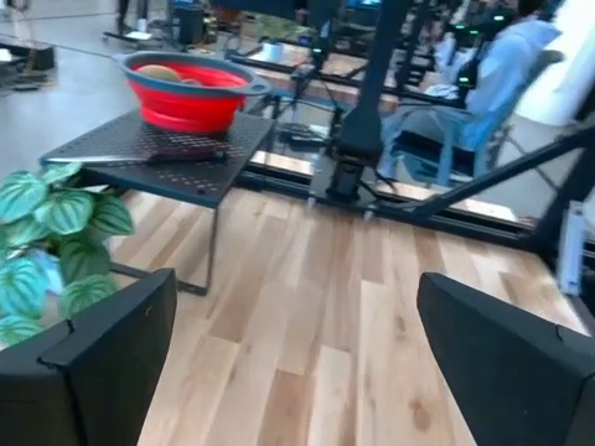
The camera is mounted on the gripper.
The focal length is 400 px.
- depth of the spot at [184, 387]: 15 in.
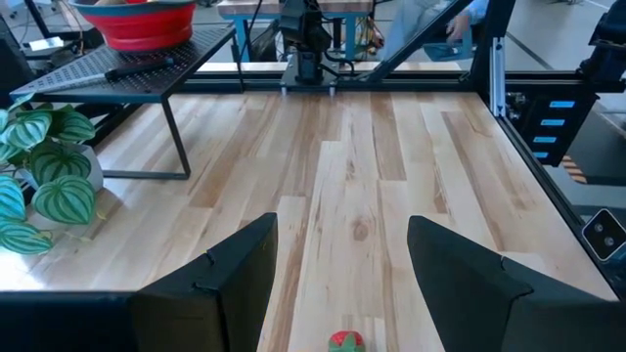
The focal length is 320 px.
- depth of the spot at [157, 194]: 18 in.
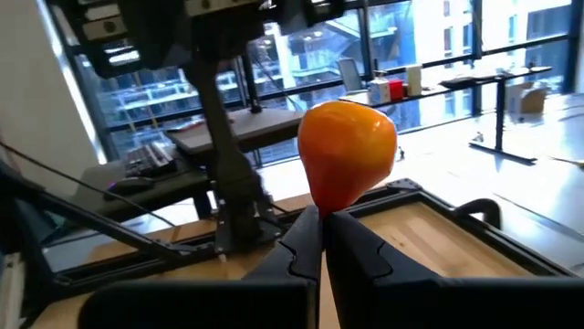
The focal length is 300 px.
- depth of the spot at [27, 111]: 106 in.
